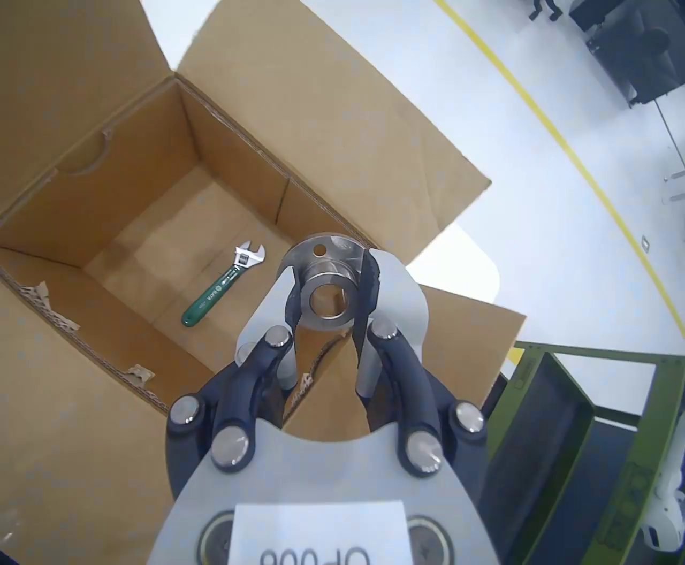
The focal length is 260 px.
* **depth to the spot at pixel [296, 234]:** 37.7 cm
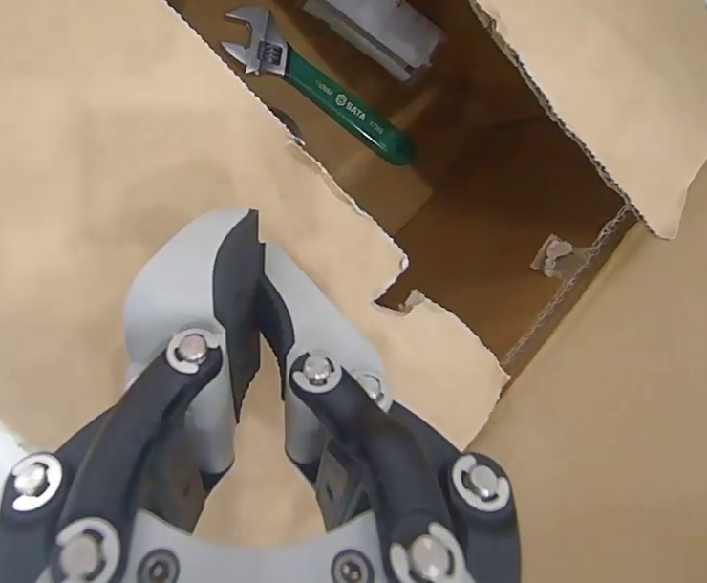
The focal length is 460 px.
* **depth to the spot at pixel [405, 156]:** 32.8 cm
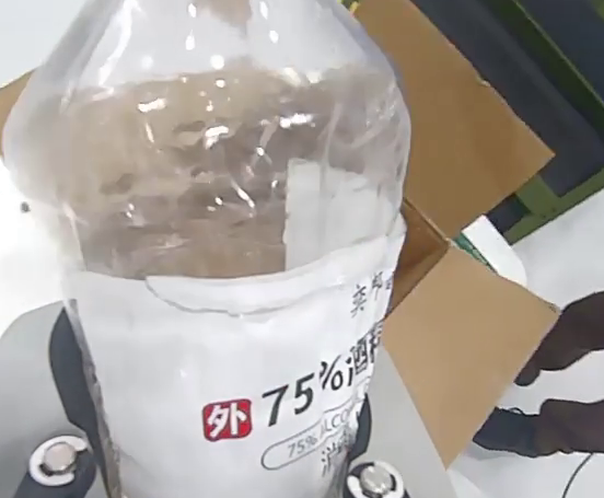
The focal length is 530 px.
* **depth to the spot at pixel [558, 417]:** 115.1 cm
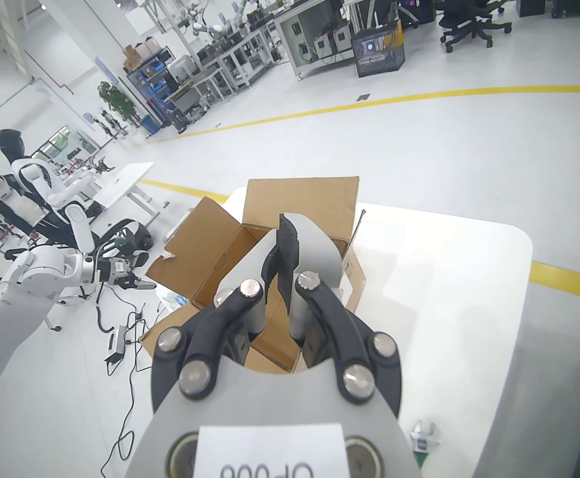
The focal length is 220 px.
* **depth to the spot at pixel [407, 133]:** 176.2 cm
